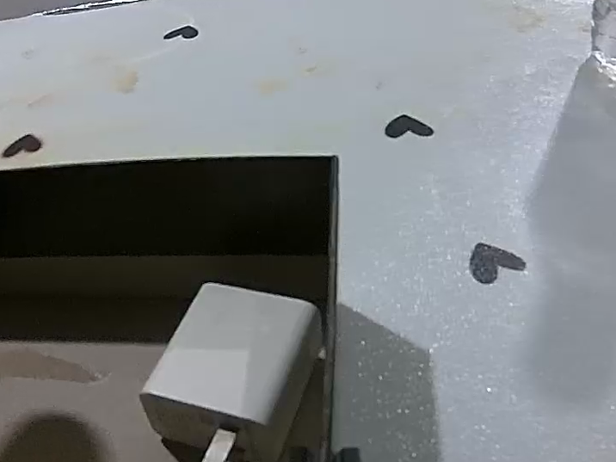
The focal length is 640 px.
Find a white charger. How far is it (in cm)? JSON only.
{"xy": [226, 387], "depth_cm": 19.2}
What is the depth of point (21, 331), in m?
0.247
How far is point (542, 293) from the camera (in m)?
0.256
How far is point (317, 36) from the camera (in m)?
0.443
